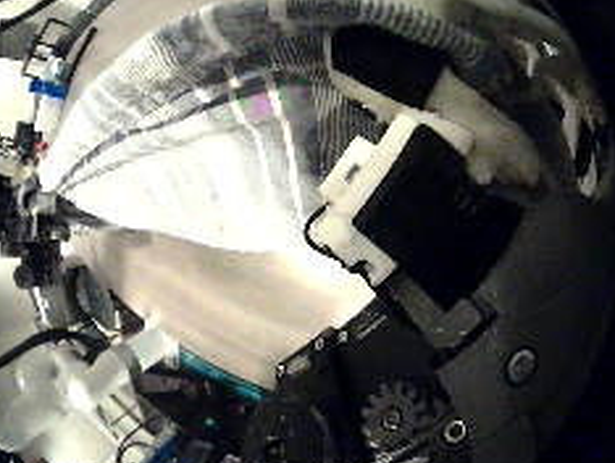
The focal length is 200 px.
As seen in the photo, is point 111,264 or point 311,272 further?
point 111,264

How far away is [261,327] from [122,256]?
35.9 cm

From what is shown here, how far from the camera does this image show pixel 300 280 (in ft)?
0.857

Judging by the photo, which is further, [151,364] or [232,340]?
[151,364]

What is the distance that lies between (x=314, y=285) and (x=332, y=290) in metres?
0.025

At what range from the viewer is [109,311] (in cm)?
85.7

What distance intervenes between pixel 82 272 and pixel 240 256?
1717 millimetres

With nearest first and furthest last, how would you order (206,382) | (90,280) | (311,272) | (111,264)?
1. (311,272)
2. (111,264)
3. (206,382)
4. (90,280)

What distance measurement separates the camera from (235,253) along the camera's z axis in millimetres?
271

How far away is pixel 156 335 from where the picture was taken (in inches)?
15.67

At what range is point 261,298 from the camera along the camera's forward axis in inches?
10.78

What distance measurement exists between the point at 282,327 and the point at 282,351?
0.045 meters

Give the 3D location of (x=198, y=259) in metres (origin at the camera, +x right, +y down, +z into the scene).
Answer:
(-0.172, 0.047, 0.283)

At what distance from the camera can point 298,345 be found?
27.5cm

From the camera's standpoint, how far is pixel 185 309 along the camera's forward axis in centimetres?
30.2

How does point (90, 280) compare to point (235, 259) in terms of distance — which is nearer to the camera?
point (235, 259)

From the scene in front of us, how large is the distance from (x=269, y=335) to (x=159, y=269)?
0.239 m

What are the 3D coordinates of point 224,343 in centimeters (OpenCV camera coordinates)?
(-13.4, 19.8, 29.7)

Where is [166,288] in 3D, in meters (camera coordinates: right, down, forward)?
(-0.259, 0.113, 0.304)

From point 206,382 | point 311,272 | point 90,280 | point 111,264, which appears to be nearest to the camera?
point 311,272

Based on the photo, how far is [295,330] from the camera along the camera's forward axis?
0.892 ft

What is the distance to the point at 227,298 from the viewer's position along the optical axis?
0.283m

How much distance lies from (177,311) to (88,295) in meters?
1.618
